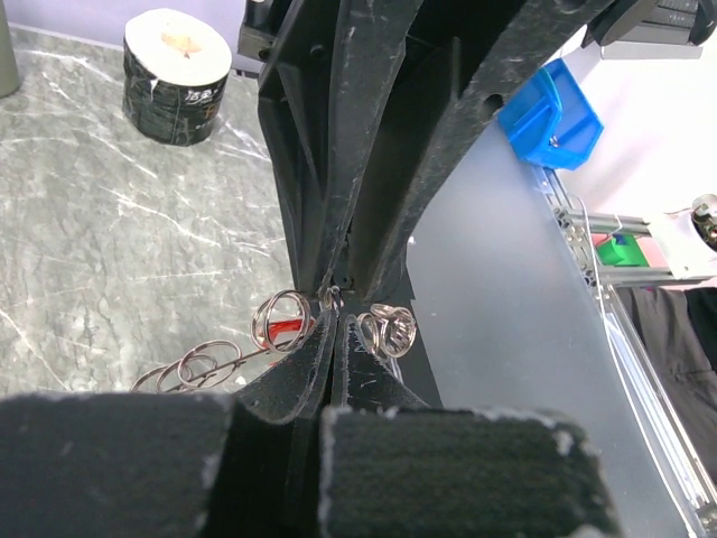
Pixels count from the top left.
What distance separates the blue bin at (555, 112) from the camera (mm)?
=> 763 mm
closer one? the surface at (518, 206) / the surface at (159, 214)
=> The surface at (159, 214)
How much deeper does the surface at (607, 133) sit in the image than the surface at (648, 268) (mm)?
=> 365 mm
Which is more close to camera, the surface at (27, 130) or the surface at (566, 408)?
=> The surface at (27, 130)
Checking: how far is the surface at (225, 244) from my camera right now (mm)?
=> 481 mm
